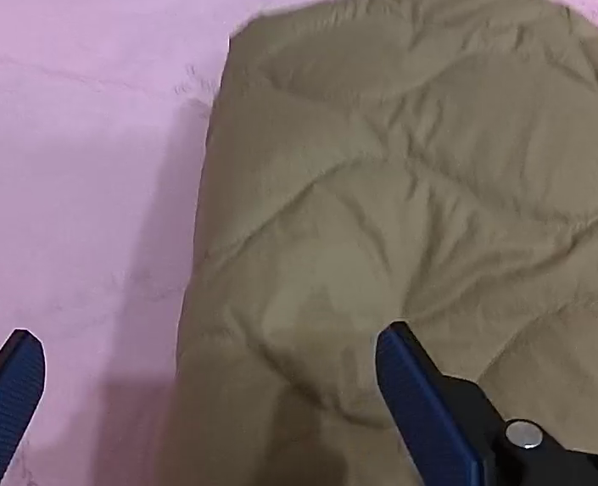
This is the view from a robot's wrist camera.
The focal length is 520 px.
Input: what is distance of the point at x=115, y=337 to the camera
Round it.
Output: The depth is 25 centimeters.
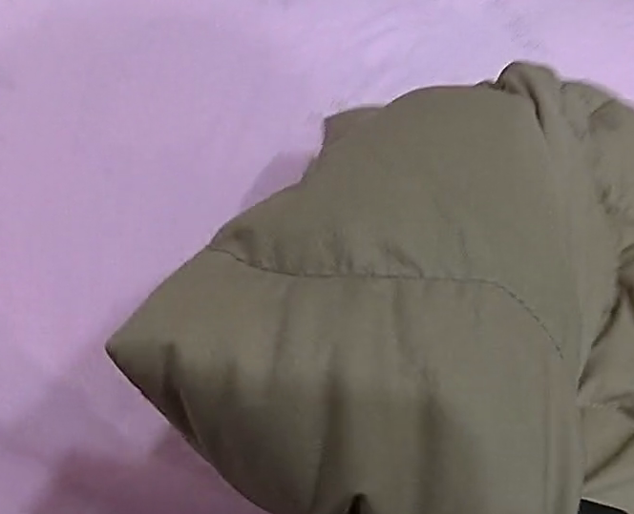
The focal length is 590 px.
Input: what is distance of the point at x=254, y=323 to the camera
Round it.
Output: The depth is 9 centimeters.
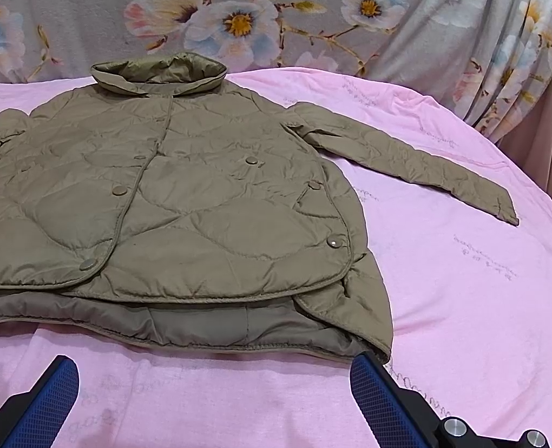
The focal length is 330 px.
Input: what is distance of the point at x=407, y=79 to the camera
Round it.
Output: The depth is 78 centimeters.
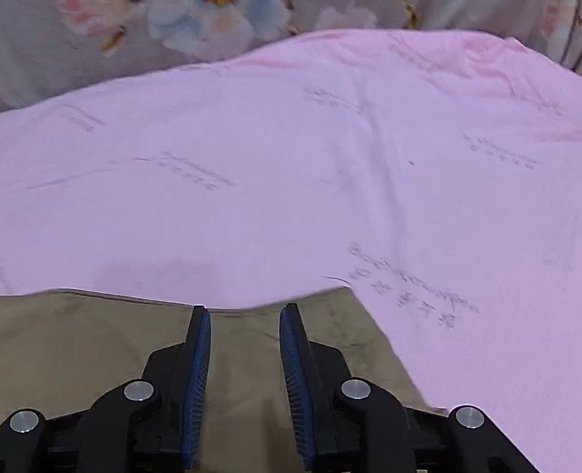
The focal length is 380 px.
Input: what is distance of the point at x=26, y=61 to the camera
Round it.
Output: The depth is 47 centimeters.
